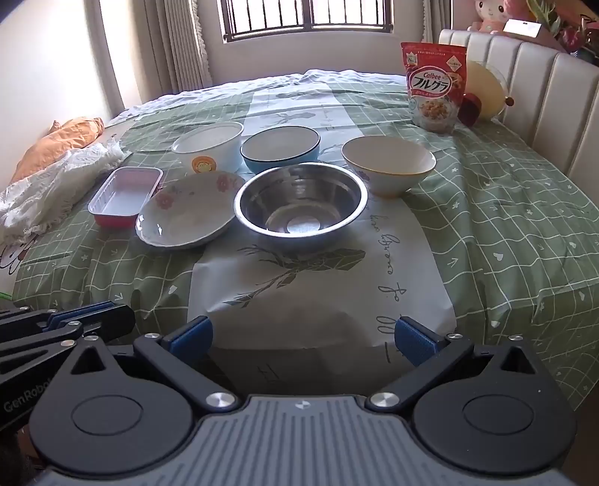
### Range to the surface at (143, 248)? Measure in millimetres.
367 mm.

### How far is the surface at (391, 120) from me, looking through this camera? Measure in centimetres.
68.1 cm.

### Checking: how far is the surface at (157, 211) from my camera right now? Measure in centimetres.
42.3 cm.

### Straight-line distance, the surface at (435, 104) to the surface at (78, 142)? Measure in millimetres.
1389 mm.

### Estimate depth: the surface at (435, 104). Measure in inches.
23.2 in.

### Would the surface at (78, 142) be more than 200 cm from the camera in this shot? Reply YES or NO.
NO.

